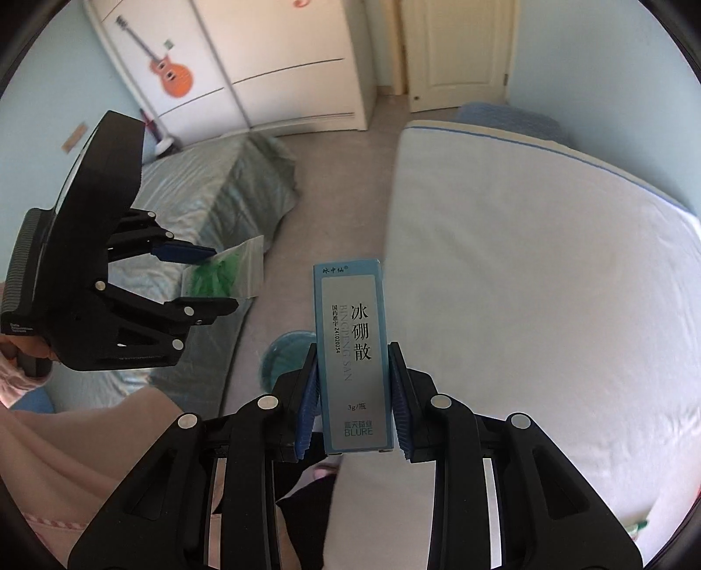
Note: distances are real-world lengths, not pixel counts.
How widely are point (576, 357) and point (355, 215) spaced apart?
991mm

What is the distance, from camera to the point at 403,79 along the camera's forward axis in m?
1.425

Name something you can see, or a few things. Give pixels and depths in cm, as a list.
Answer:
- grey-green covered bed (210, 194): 76.2 cm
- upright pale-blue cardboard medicine box (351, 351): 10.8 cm
- mattress (526, 284): 21.3 cm
- white wardrobe (281, 61): 105.4 cm

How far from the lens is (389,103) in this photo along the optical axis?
4.887 ft

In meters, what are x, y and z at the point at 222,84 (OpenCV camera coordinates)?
(-0.808, -1.268, 1.199)

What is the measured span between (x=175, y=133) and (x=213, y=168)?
1.414 m

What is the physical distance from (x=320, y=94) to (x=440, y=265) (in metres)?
1.512

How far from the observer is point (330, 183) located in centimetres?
117.8

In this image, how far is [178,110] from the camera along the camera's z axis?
4.455 ft

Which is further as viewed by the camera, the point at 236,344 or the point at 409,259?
the point at 236,344

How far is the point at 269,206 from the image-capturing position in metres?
1.062

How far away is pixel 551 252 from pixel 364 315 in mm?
233

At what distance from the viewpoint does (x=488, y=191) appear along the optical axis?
0.260 m

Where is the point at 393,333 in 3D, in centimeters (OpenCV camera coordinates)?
(3.4, 3.7, 21.3)

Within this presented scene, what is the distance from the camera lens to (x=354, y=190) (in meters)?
1.147

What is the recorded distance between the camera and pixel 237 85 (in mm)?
1203

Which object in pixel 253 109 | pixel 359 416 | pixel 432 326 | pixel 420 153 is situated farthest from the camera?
pixel 253 109

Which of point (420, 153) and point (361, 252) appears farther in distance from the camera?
point (361, 252)
